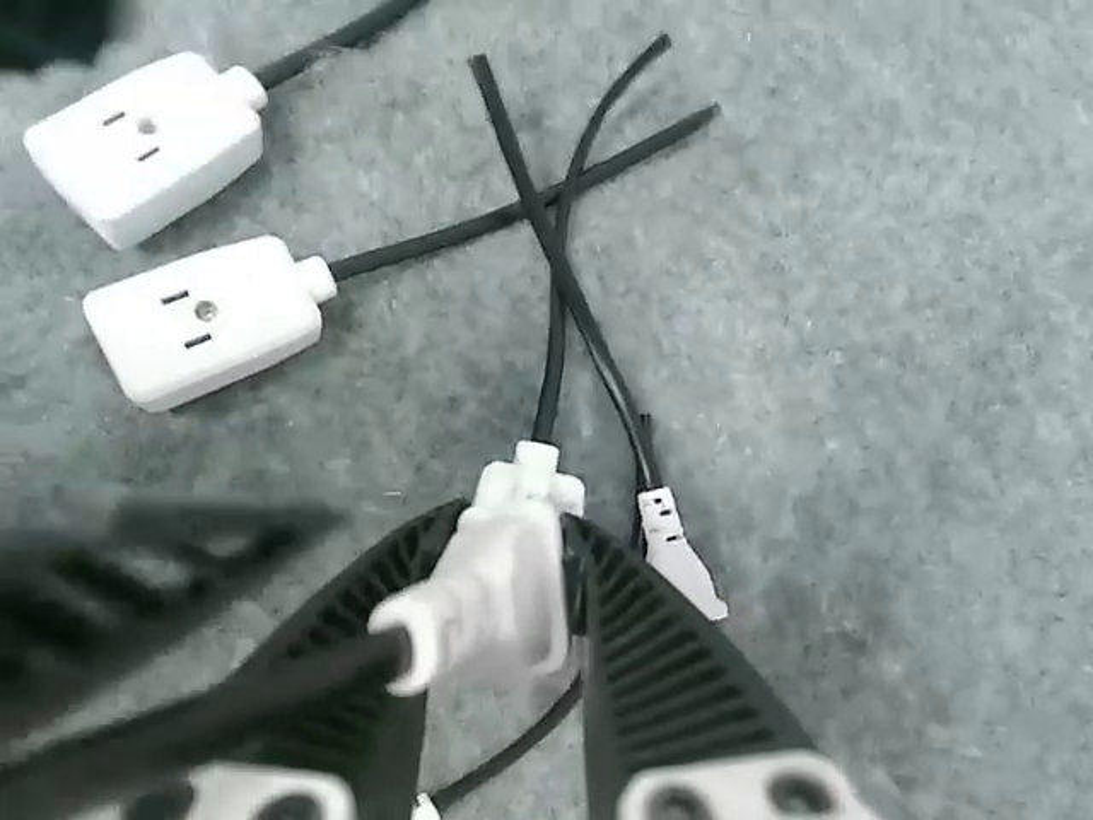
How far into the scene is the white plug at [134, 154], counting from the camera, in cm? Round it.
19 centimeters
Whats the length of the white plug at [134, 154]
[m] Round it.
0.06 meters
